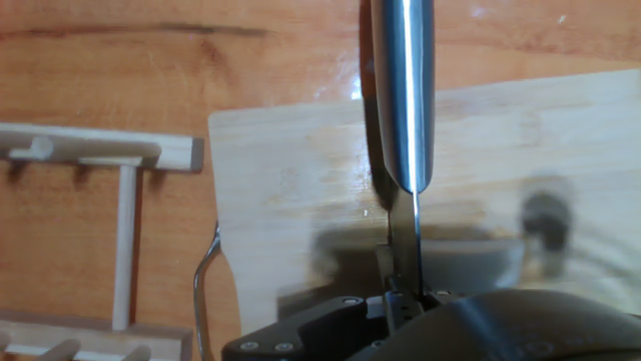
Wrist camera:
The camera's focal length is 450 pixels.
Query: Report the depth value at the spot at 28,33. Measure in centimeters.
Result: 27.6 centimeters.
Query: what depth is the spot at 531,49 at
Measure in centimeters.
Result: 26.1 centimeters.
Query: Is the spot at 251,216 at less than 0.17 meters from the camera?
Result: Nope.
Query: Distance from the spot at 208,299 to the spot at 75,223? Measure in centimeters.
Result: 9.5 centimeters.
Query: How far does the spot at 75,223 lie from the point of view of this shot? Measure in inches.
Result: 11.0 inches.
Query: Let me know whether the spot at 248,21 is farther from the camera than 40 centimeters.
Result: Nope.
